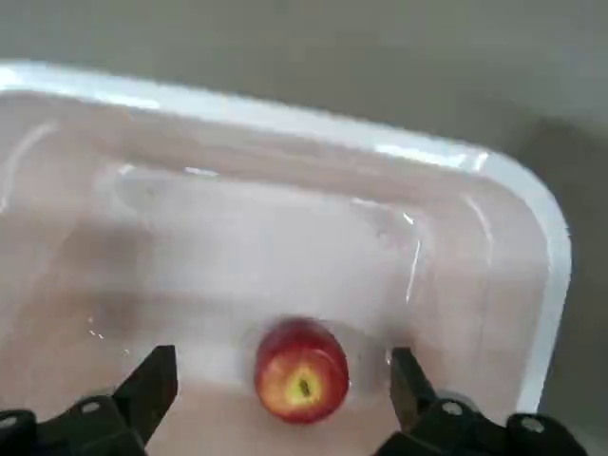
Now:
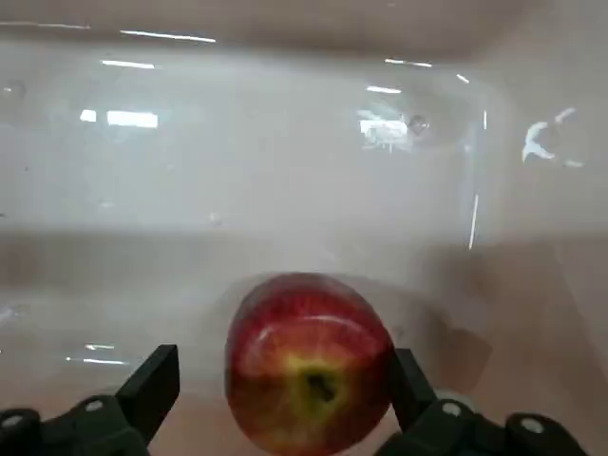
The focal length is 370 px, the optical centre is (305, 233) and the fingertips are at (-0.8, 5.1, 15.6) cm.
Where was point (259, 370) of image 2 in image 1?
[271, 376]
